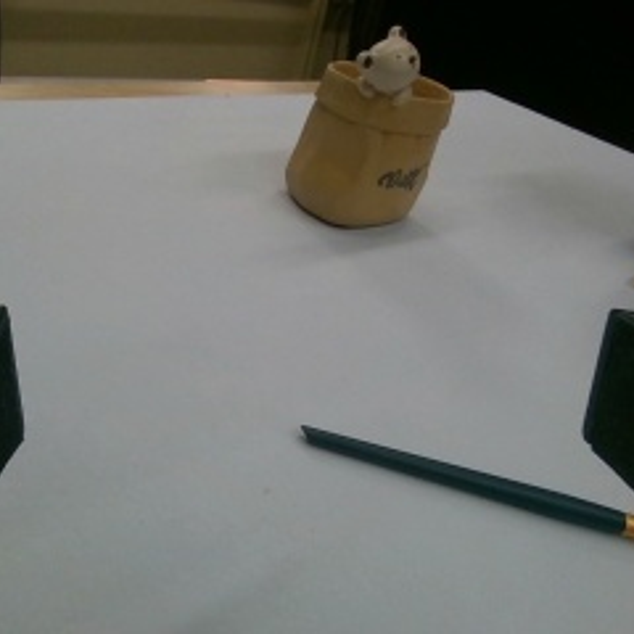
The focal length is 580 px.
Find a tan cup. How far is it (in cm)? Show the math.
Position in the image: (357, 170)
Edges: (338, 223), (384, 96)
Size in pixels = sqrt((384 - 338)^2 + (223 - 96)^2) = 135 px
True size: about 7.0 cm
Distance = focal length * true size / size in pixels = 580 * 7.0 / 135 = 30.1 cm
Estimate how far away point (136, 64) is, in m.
1.581
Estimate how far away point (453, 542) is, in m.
0.176
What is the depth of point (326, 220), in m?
0.331
